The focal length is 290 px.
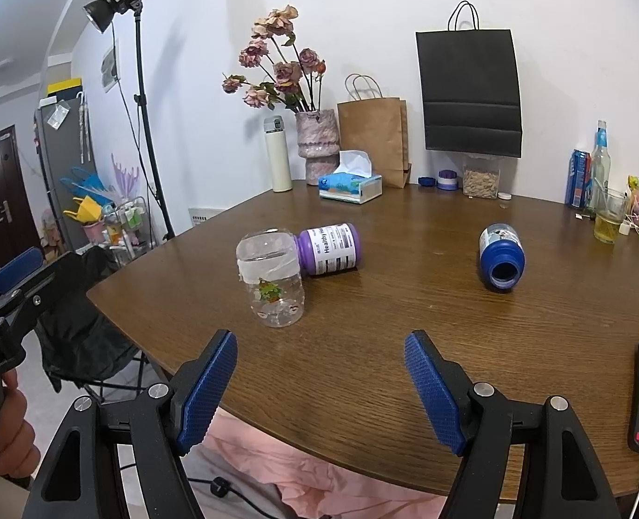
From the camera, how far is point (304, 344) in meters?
0.283

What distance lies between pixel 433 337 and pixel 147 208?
1.964 m

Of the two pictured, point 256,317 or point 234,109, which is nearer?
point 256,317

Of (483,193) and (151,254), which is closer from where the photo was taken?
(151,254)

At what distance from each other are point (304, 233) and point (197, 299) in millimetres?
178

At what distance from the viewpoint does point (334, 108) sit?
2.718 feet

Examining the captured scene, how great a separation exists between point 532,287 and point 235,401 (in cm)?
38.3

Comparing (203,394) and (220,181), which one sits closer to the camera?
(203,394)

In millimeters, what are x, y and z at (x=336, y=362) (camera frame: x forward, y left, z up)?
(258, -16, -97)

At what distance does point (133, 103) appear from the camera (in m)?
1.327

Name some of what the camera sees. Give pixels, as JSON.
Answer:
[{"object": "clear glass cup", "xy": [275, 283]}]

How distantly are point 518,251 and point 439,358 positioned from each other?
0.936ft

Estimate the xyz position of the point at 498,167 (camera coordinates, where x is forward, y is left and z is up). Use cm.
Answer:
(59.4, -45.4, 23.3)

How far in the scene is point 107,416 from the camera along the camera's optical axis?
0.060 m

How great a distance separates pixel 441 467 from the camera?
0.487 ft

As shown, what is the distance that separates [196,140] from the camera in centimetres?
119.8

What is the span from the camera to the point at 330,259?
1.215 ft

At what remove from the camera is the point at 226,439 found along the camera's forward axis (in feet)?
0.889
